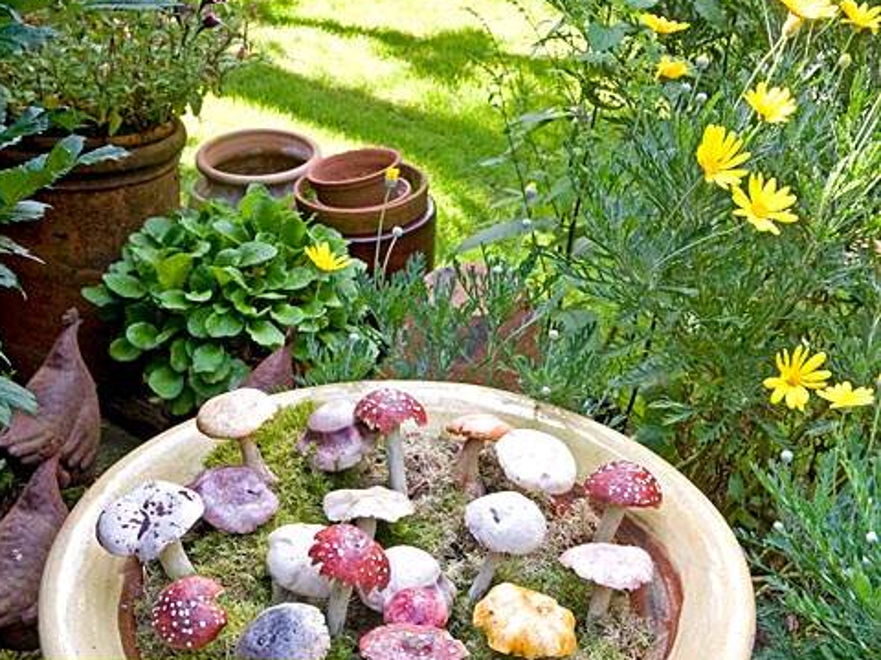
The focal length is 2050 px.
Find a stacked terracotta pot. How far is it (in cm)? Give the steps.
Position in the image: (373, 206)
Opposite edges: (311, 165), (434, 246)
Span in the image = √((434 - 311)² + (246 - 165)²) = 147 px
Physical span ≈ 18.4 cm
Depth = focal length · physical span / span in the image = 2050 · 18.4 / 147 = 256.6 cm
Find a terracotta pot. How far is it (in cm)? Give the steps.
Position in the image: (81, 244)
Opposite edges: (11, 362), (160, 125)
Span in the image = √((160 - 11)² + (362 - 125)²) = 280 px
Physical span ≈ 33.1 cm
Depth = focal length · physical span / span in the image = 2050 · 33.1 / 280 = 242.3 cm
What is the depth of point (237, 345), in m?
2.374
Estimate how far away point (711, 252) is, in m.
1.853
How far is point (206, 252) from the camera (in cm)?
238.1
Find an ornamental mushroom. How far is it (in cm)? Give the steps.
Position in the image: (501, 532)
Opposite edges: (470, 602), (520, 494)
Span in the image = √((520 - 470)² + (602 - 494)²) = 119 px
Physical span ≈ 9.3 cm
Depth = focal length · physical span / span in the image = 2050 · 9.3 / 119 = 160.2 cm
